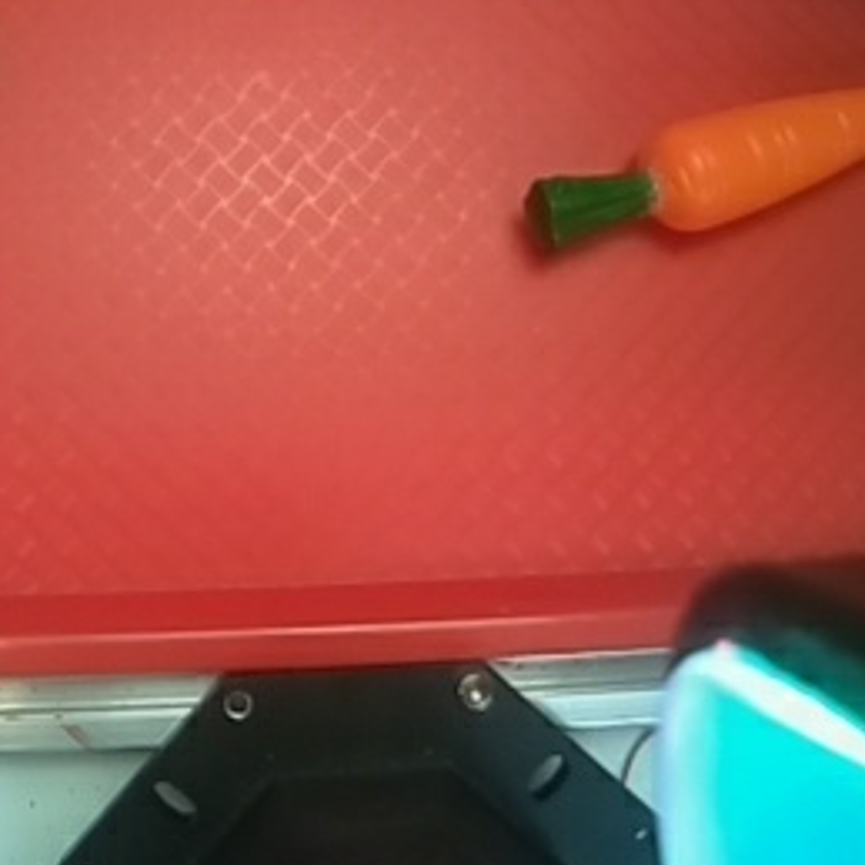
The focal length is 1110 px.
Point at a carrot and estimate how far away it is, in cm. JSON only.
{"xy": [719, 168], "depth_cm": 28.7}
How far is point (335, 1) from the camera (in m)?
0.306
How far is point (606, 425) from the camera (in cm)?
29.8
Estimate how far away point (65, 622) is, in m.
0.279
